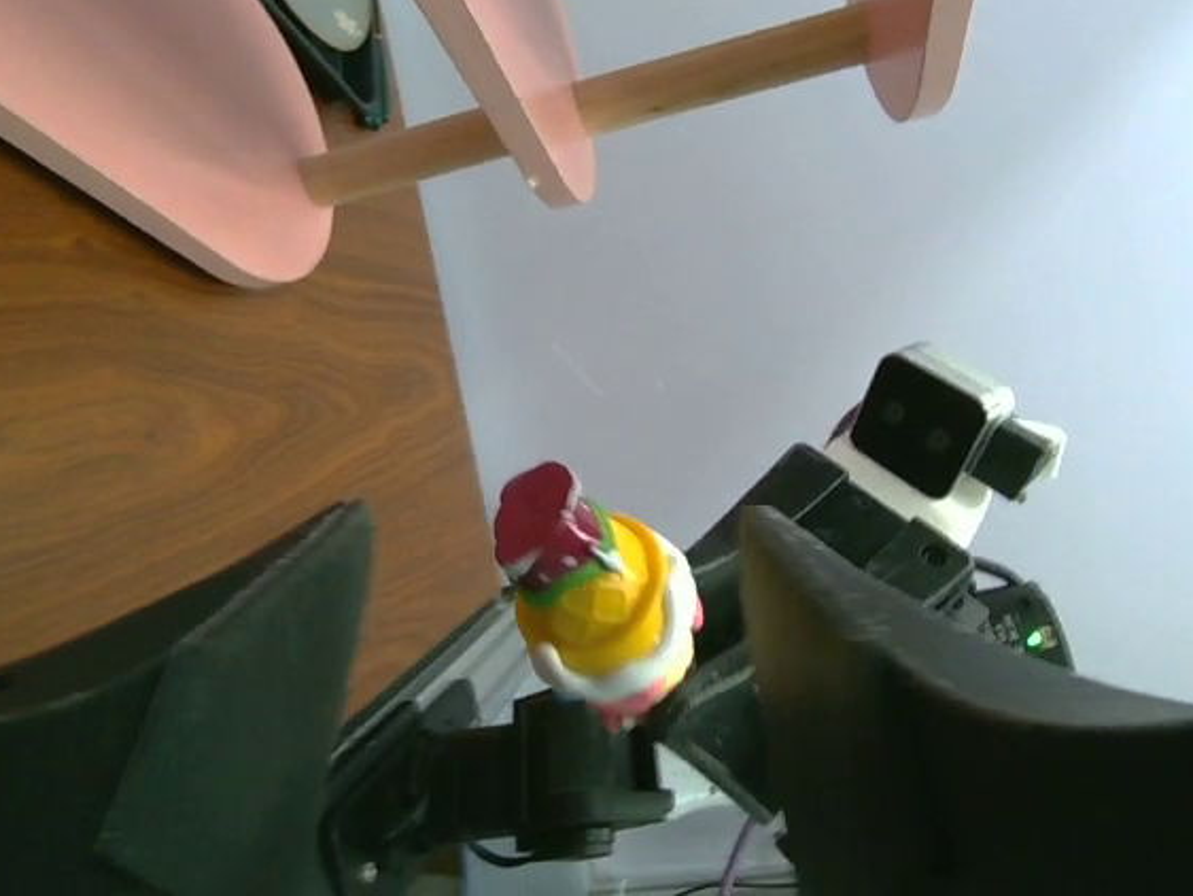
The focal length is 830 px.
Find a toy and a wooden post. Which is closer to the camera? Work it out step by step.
Toy: pixel (597, 599), depth ≈ 16.1 cm
Wooden post: pixel (608, 90), depth ≈ 43.7 cm
Depths: 16.1 < 43.7
Closer to the camera: toy
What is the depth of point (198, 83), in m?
0.396
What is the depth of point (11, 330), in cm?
30.0
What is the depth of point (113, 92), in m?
0.338
